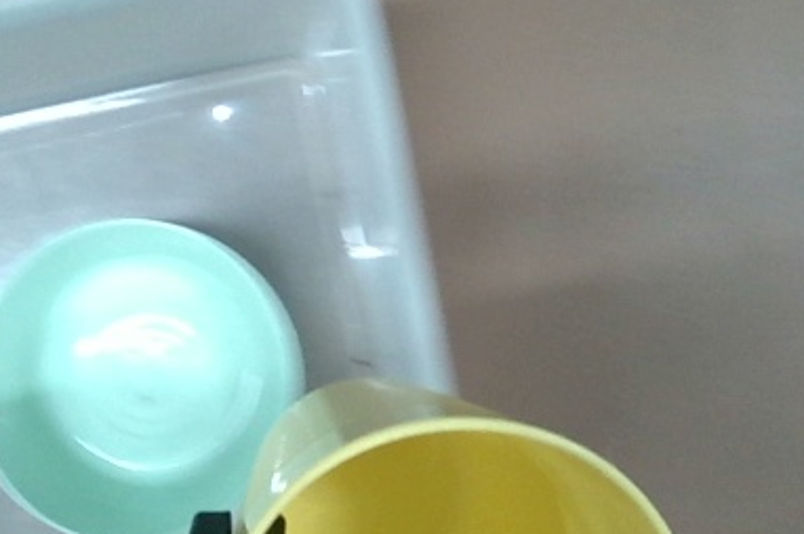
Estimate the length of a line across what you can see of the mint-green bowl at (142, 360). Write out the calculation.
True span ≈ 12.5 cm
Edges: (50, 523), (208, 238)
Span in pixels = √((208 − 50)² + (523 − 238)²) = 326 px
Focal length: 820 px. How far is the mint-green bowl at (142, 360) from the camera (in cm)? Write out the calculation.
Depth = focal length × true span / span in pixels = 820 × 12.5 / 326 = 31.4 cm
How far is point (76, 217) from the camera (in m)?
0.339
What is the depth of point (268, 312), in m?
0.330
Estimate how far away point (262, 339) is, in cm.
33.8
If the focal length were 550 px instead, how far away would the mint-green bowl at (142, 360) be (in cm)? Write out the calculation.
Depth = focal length × true span / span in pixels = 550 × 12.5 / 326 = 21.1 cm
